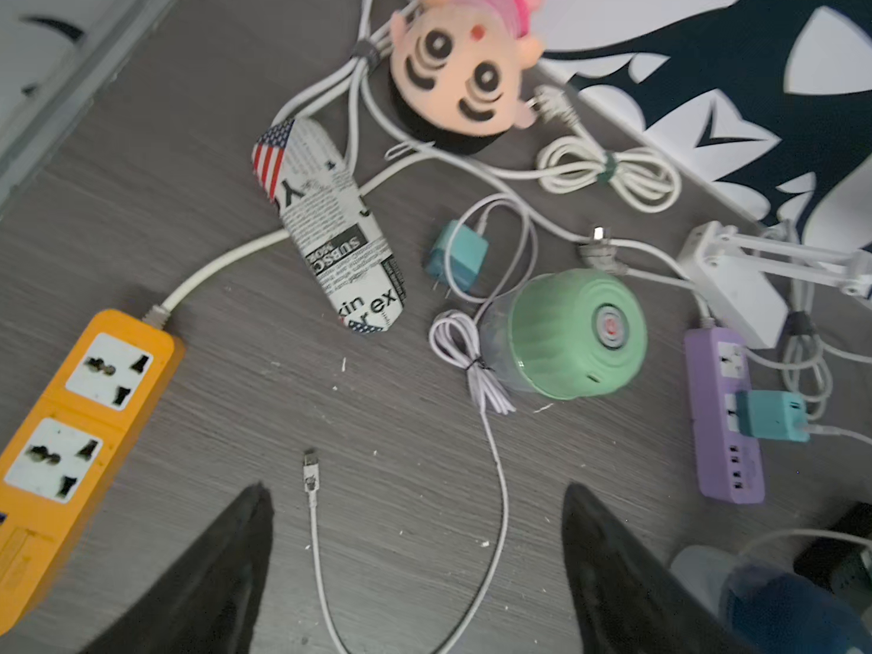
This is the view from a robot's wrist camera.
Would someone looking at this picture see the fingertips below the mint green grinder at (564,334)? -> yes
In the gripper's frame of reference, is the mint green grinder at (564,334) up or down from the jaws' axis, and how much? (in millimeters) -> down 51 millimeters
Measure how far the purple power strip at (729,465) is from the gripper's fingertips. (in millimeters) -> 429 millimeters
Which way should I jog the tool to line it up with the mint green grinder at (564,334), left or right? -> right
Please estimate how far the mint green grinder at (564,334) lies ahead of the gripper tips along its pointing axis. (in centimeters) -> 14.8 centimeters
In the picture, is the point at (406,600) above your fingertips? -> no
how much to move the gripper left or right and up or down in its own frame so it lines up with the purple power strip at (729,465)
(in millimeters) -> right 306 millimeters, down 224 millimeters
